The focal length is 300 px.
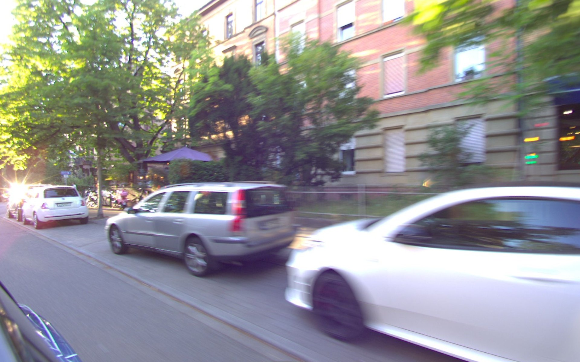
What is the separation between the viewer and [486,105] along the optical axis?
39.2ft

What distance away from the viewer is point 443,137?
1127 cm

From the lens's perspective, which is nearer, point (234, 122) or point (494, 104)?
point (234, 122)

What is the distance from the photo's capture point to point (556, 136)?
10.7 metres

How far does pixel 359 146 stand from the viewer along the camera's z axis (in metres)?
15.7

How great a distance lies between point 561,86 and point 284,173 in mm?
8449

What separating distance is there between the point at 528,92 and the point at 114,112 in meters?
14.6

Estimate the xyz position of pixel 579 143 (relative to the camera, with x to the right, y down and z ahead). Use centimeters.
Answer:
(1098, -132, 1126)

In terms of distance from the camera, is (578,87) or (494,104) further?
(494,104)

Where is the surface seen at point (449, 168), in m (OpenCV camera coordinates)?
(6.20, -0.44, 11.39)

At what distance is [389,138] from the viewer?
14.9 meters

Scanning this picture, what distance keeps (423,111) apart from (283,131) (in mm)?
7063

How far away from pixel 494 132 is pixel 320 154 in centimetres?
720

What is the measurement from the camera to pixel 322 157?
12200 mm

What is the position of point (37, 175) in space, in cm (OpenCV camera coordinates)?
(-3121, -59, 3787)

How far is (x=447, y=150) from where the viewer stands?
38.1 feet

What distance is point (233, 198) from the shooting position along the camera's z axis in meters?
4.48

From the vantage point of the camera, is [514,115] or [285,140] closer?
[285,140]

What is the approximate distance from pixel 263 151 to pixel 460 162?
8.18 meters

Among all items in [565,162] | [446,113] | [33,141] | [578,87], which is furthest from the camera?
[33,141]

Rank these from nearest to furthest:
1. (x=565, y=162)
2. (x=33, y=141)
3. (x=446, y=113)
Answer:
(x=565, y=162), (x=446, y=113), (x=33, y=141)

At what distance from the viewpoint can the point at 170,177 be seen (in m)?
14.7

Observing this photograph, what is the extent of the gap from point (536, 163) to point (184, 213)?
41.0ft
